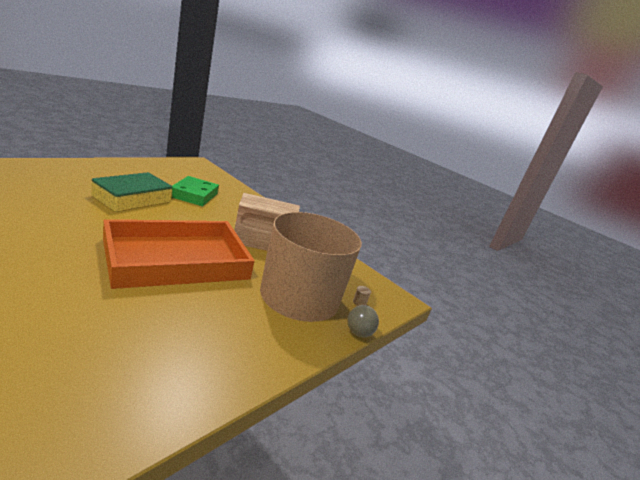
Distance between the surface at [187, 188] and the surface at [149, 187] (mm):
84
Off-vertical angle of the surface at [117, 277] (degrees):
0
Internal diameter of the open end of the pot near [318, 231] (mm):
122
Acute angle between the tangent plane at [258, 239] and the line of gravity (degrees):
0
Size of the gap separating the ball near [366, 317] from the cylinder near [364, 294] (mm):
45
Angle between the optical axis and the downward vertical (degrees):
65
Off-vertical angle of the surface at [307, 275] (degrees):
1
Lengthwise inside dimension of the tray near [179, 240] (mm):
174
